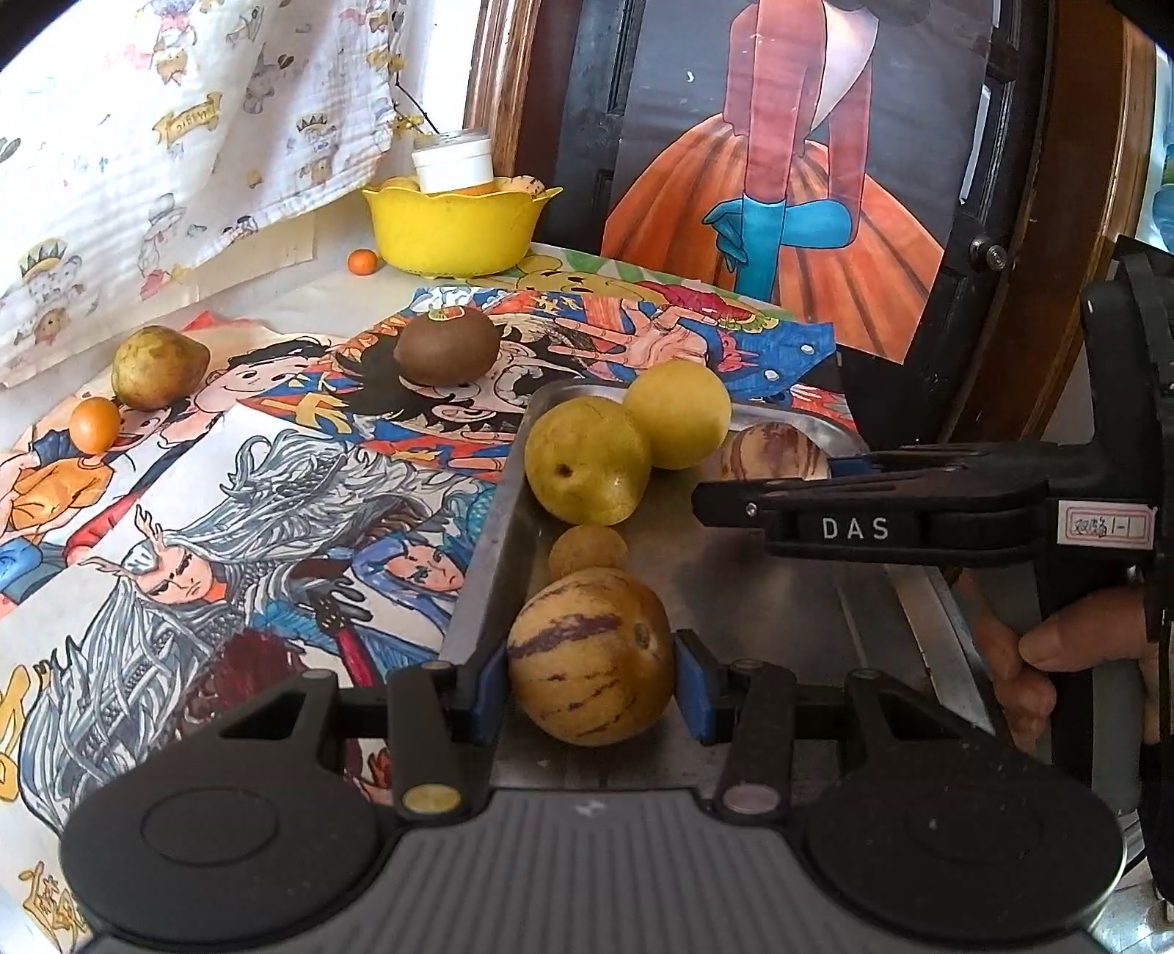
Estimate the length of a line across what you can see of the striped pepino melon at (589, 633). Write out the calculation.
True size ≈ 4.8 cm
Opposite edges: (587, 567), (595, 747)
Size in pixels = √((595 − 587)² + (747 − 567)²) = 180 px
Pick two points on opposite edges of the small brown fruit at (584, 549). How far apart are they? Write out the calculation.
True size ≈ 2.9 cm
Opposite edges: (549, 556), (626, 543)
Size in pixels = √((626 − 549)² + (556 − 543)²) = 78 px
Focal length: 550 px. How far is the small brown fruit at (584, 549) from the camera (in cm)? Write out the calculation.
Distance = focal length × true size / size in pixels = 550 × 2.9 / 78 = 20.4 cm
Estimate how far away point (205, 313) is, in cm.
35.7
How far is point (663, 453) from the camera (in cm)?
26.5
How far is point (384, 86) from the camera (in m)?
0.409
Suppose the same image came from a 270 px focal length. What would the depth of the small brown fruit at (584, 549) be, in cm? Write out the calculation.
Distance = focal length × true size / size in pixels = 270 × 2.9 / 78 = 10.0 cm
